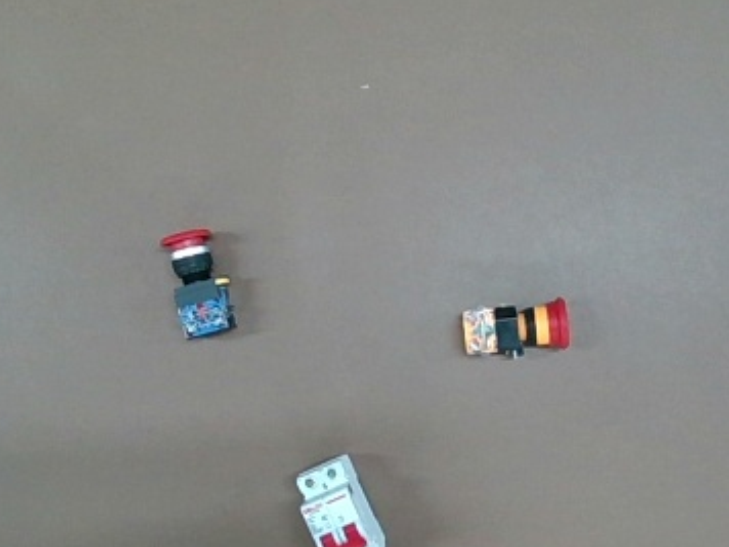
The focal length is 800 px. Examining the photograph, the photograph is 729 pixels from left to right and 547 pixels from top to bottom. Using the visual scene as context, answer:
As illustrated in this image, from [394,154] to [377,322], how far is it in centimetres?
12.8

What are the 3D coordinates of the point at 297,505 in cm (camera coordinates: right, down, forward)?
(-5.1, 18.0, 60.6)

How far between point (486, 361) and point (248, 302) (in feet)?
0.617

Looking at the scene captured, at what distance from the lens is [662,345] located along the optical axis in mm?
585

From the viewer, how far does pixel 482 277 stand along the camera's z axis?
60.3cm

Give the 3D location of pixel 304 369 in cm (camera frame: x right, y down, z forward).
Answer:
(-4.5, 7.5, 61.3)

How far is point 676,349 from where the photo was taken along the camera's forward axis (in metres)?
0.583

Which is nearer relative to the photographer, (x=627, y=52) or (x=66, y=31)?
(x=627, y=52)

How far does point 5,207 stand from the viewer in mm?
645

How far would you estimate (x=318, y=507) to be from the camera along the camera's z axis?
54.2cm

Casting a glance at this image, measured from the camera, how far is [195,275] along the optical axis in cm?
60.2

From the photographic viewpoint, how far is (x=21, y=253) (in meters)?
0.642

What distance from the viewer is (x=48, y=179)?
64.3 cm

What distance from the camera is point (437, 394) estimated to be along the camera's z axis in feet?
1.971

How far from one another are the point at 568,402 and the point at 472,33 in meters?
0.289

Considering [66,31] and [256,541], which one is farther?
[66,31]

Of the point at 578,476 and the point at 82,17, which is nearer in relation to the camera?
the point at 578,476

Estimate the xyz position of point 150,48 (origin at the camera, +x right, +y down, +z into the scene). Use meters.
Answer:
(-0.162, -0.170, 0.641)

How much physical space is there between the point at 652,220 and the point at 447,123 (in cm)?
17.2

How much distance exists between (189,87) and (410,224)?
7.85 inches

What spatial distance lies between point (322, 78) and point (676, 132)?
10.69 inches
